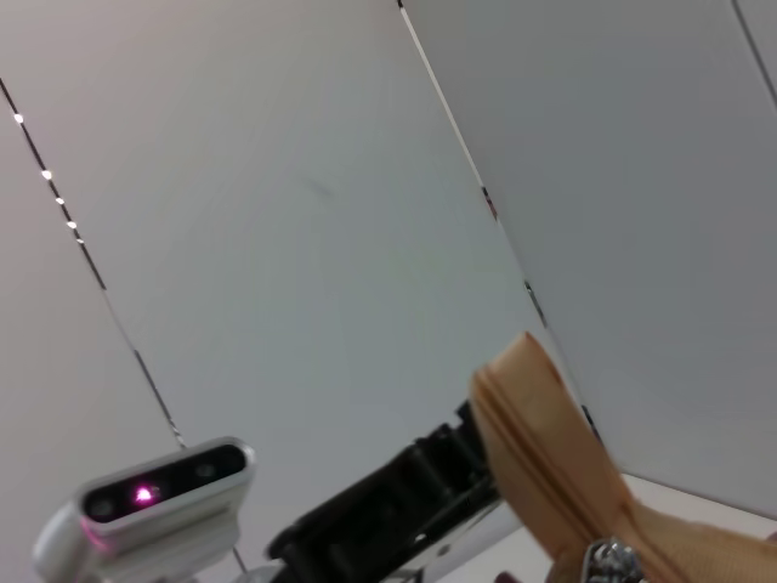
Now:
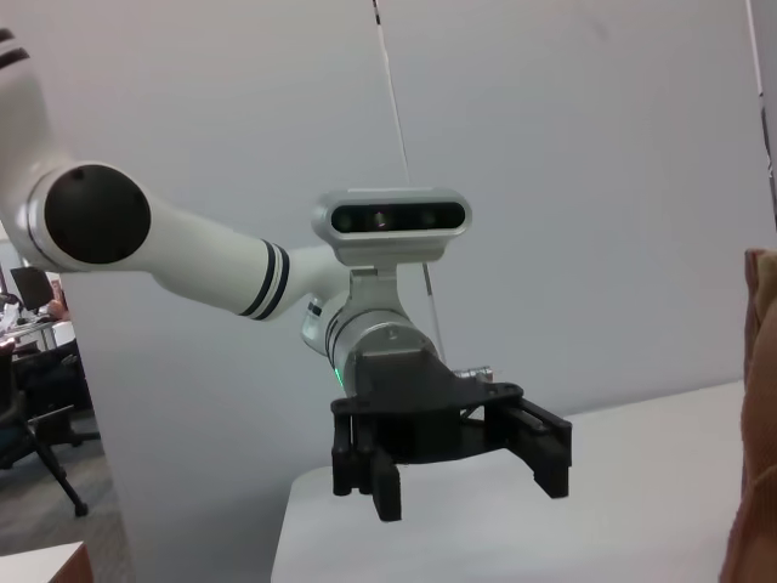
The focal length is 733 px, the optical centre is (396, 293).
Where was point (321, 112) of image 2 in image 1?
[29, 350]
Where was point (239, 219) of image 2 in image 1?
out of view
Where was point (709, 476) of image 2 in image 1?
out of view
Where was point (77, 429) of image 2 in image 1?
out of view
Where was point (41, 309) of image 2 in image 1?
out of view
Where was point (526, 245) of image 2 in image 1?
[309, 426]
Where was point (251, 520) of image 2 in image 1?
out of view
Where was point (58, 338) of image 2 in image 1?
out of view
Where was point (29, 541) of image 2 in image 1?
out of view
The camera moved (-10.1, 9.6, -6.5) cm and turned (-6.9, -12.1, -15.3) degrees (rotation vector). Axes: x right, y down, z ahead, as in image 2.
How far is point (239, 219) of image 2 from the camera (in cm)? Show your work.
Same point in image 1: out of view, so can't triangulate
Depth ≈ 82.9 cm
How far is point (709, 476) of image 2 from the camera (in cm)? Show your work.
Same point in image 1: out of view, so can't triangulate
Depth ≈ 63.3 cm
